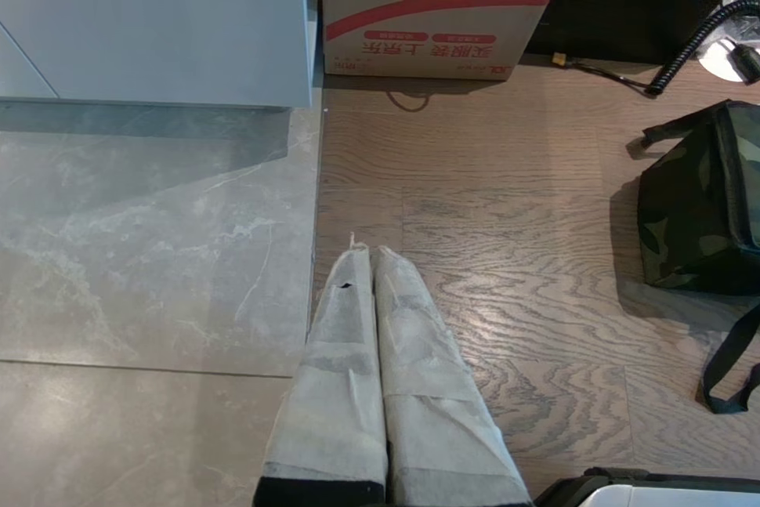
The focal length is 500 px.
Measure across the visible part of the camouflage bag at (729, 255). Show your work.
Actual size ≈ 40.2 cm
Opposite edges: (729, 100), (729, 413)
Size in pixels = 413 − 100 = 313 px
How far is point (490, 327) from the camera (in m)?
0.706
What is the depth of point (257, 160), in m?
0.785
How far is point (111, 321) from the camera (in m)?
0.711
